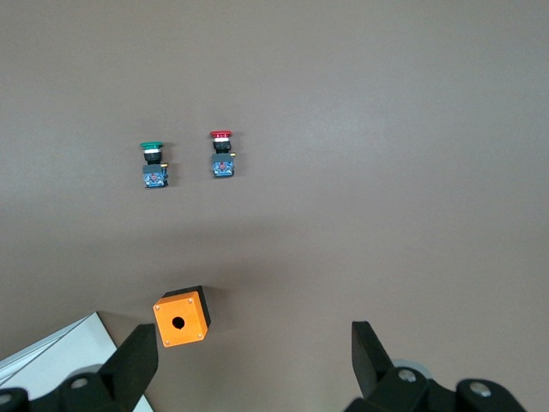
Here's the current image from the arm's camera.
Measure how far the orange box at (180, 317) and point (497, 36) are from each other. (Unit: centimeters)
72.4 centimeters
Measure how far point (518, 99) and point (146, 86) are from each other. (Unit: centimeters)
65.4 centimeters
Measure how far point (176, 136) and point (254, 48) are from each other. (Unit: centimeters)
20.6 centimeters
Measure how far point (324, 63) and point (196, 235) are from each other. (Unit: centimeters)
38.1 centimeters
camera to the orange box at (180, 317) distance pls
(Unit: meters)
0.566 meters
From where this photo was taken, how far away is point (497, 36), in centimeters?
56.2 centimeters
